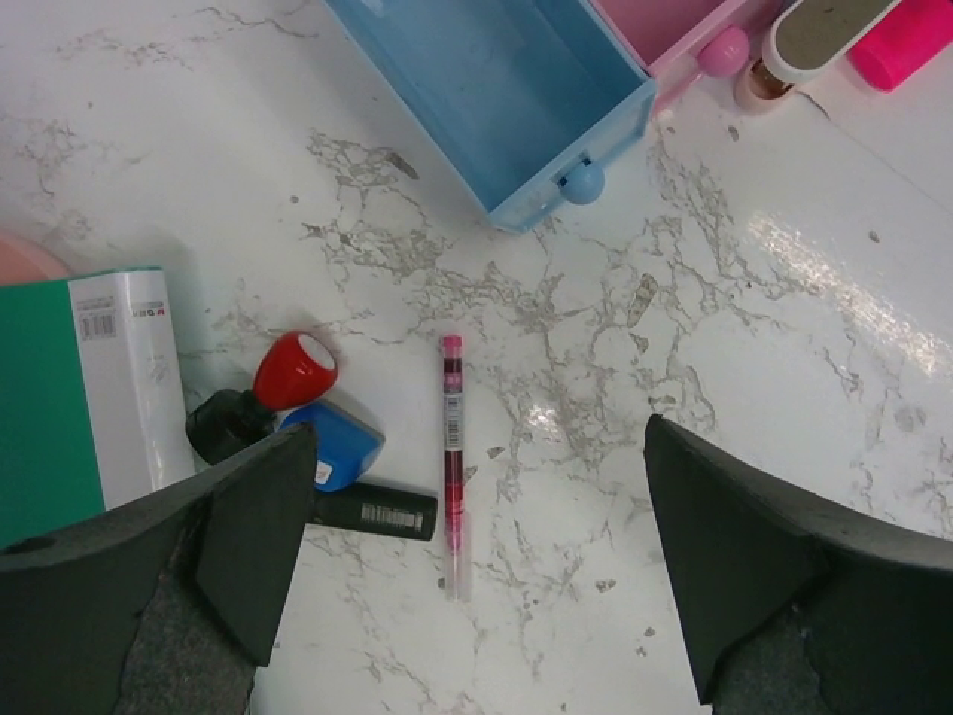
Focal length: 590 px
Measured from the fingertips, the flat green board @ (45,402) is 27.5 cm away.
